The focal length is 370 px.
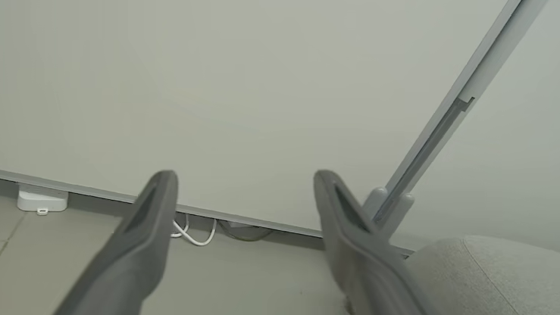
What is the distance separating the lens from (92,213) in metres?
0.792

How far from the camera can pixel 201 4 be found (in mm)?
596

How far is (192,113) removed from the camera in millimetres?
696

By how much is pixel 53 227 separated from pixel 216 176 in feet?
1.122

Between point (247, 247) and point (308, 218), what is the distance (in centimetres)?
16.3

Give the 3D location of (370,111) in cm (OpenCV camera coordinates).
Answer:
(18.6, -9.4, 77.0)

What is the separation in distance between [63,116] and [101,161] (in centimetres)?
11.2

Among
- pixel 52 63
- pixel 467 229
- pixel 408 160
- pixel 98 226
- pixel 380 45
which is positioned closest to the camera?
pixel 52 63

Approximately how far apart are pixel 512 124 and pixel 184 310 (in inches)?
31.77

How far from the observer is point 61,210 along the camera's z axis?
0.759 metres

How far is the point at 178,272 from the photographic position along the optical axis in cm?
75.2

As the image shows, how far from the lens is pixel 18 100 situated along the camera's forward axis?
0.618m

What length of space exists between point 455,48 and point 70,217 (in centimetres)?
85.0

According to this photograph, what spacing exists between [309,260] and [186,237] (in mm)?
318

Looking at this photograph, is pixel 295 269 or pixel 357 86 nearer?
pixel 357 86

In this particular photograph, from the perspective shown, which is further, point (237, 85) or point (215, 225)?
point (215, 225)

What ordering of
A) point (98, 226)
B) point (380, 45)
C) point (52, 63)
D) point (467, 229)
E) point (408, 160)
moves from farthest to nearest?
point (467, 229) → point (408, 160) → point (98, 226) → point (380, 45) → point (52, 63)

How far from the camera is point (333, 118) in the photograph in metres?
0.761

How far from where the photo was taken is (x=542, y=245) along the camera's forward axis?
1.127 metres

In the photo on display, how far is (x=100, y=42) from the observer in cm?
59.5

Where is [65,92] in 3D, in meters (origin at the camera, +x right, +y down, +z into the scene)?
(-0.375, -0.114, 0.627)

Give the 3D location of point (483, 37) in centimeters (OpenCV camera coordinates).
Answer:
(39.3, -23.2, 72.9)

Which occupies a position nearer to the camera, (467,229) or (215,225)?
(215,225)
